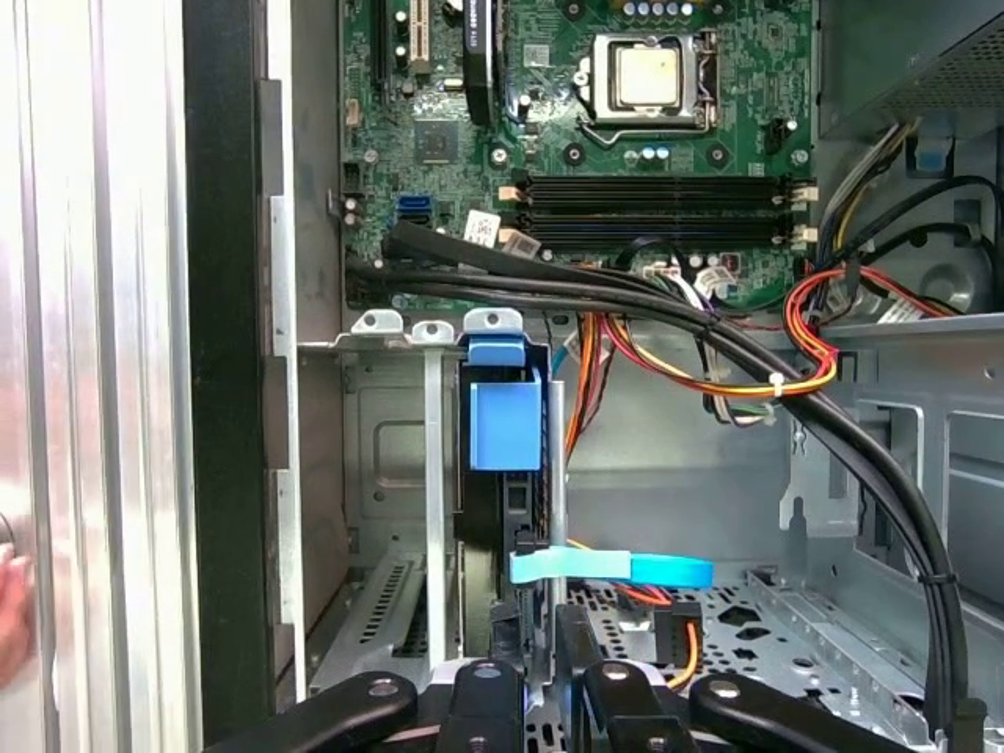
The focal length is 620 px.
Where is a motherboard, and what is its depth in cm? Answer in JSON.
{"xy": [632, 137], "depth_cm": 32.2}
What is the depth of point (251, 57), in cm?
16.4
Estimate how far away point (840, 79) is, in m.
0.313
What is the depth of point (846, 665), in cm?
23.8
